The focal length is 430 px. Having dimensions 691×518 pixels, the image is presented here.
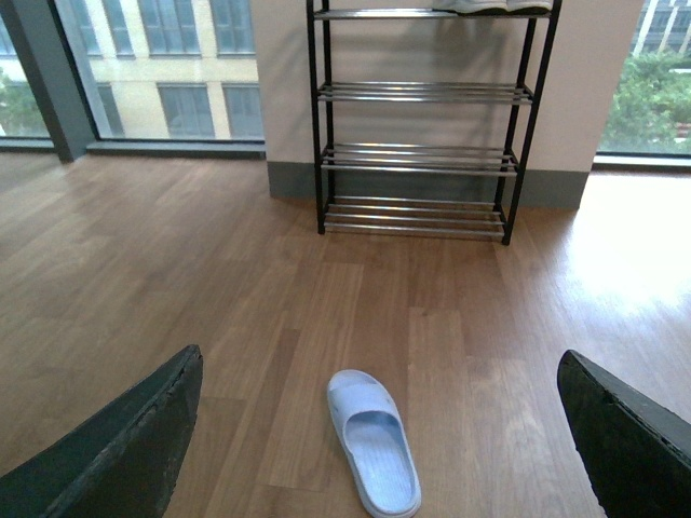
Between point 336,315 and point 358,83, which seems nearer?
point 336,315

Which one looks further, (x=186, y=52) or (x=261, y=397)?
(x=186, y=52)

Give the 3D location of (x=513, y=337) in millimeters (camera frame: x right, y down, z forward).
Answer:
(328, 143, 840)

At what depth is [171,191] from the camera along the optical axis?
1.437 metres

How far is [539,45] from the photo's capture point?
1.055 meters

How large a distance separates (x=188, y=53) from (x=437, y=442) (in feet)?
5.189

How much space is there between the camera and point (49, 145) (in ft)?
5.890

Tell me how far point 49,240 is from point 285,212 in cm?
65.3

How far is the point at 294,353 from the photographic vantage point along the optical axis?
2.663 ft

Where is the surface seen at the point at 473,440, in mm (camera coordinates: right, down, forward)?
(196, 272, 657)

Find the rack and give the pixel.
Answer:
(416, 151)

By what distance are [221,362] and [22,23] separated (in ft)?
4.928

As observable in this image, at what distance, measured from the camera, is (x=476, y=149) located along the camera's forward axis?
124.3 centimetres

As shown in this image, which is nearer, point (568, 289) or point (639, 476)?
point (639, 476)

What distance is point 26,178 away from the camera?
5.051 feet

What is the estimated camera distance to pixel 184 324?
34.74 inches

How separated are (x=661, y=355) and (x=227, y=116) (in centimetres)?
157.5

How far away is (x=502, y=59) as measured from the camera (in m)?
1.092
